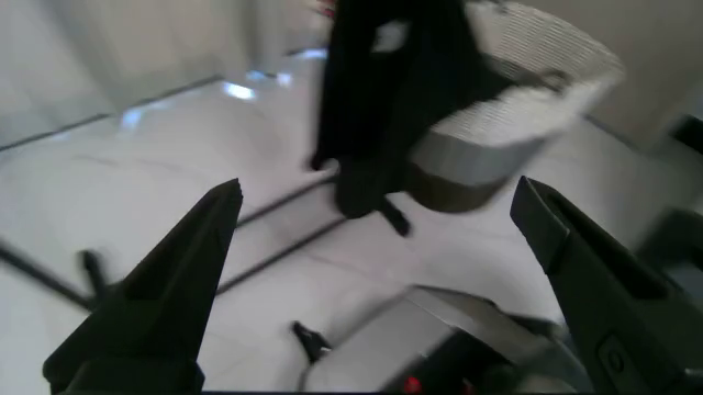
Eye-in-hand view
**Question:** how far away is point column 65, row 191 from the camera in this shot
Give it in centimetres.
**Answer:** 94.8

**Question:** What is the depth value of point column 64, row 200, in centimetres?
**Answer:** 93.3

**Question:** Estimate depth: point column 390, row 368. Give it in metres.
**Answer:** 0.552

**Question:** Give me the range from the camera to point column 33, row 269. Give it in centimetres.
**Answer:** 54.8

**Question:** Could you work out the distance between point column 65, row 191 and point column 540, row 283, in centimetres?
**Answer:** 129.1

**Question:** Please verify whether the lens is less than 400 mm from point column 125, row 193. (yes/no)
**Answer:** no

